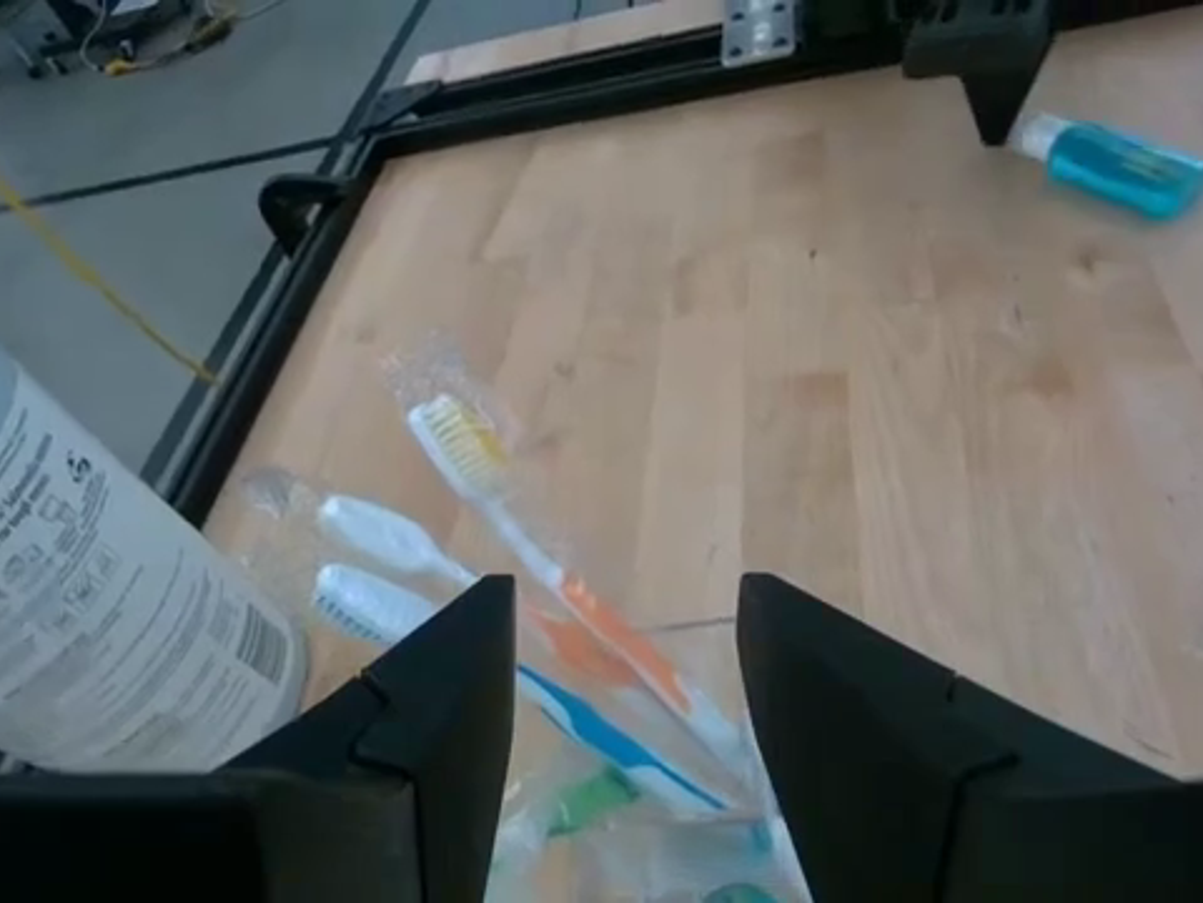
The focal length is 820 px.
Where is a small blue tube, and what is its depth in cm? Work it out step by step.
Pixel: (1129, 171)
Edge pixels: (1016, 133), (1199, 195)
Apparent span = √((1199 - 1016)² + (195 - 133)²) = 193 px
Real span ≈ 9.5 cm
Distance from the camera = focal length · real span / apparent span = 820 · 9.5 / 193 = 40.4 cm
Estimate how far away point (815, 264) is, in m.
0.442
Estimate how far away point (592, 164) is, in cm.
57.2
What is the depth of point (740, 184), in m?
0.507
